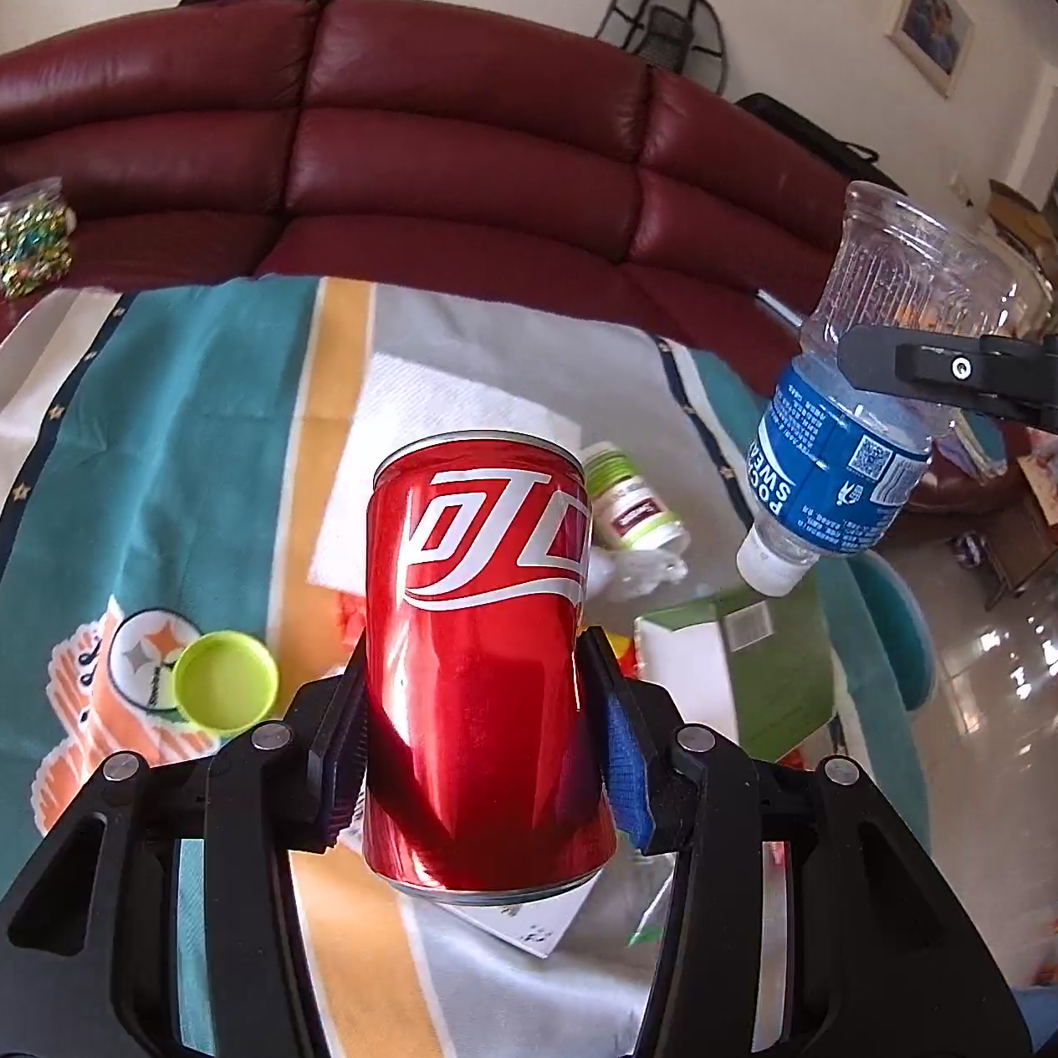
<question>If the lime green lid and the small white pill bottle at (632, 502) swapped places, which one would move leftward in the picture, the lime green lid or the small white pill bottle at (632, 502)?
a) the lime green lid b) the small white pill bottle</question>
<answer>b</answer>
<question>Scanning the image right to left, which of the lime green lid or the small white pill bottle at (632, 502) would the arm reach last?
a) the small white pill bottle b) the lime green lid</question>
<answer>b</answer>
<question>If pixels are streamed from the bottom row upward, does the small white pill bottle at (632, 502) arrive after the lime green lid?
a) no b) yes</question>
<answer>b</answer>
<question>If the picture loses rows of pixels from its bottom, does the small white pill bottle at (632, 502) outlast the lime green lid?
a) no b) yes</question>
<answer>b</answer>
